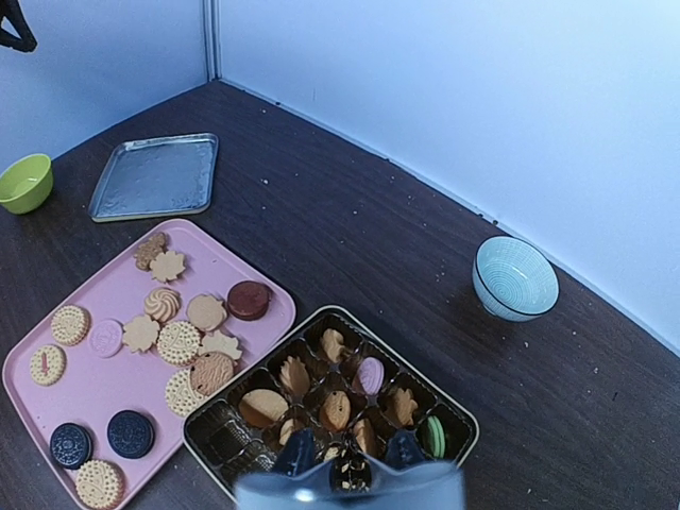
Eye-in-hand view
Which direction, left or right, aligns the end effector with the pink tray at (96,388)? left
Distance the end effector must still advance to come level with the pink tray? ~14.1 centimetres
